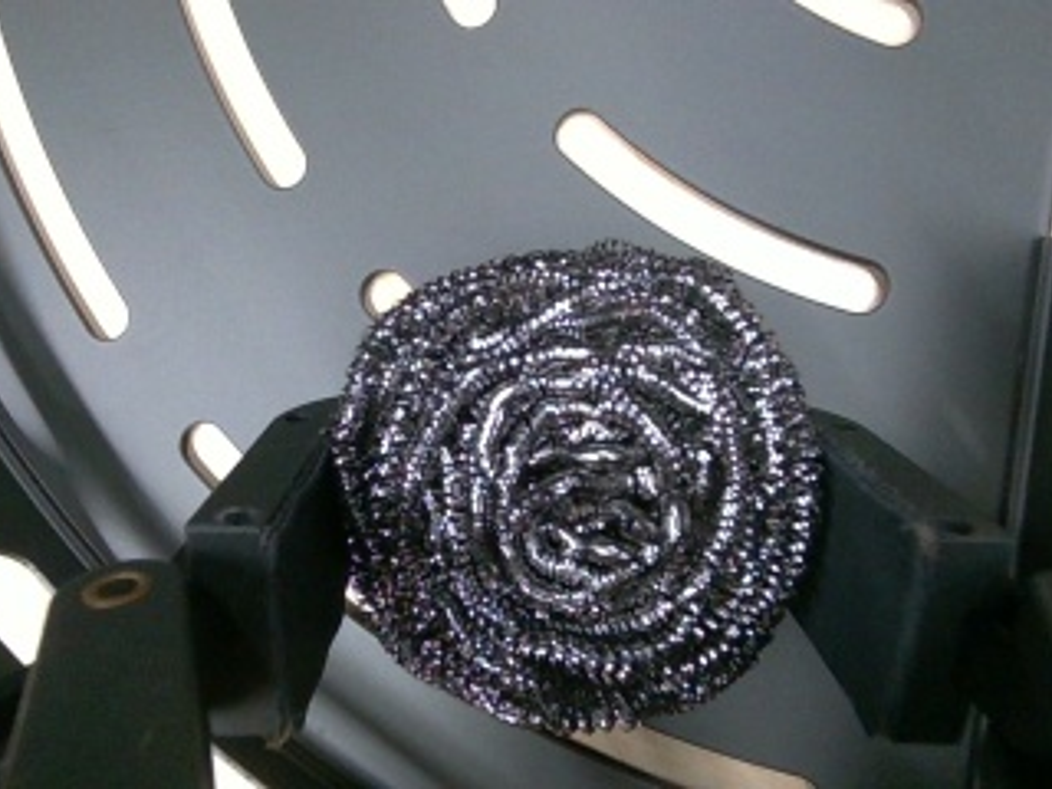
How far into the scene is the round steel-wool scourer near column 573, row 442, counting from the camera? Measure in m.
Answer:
Around 0.066 m.
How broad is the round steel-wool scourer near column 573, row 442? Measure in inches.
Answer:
Around 1.8 in.
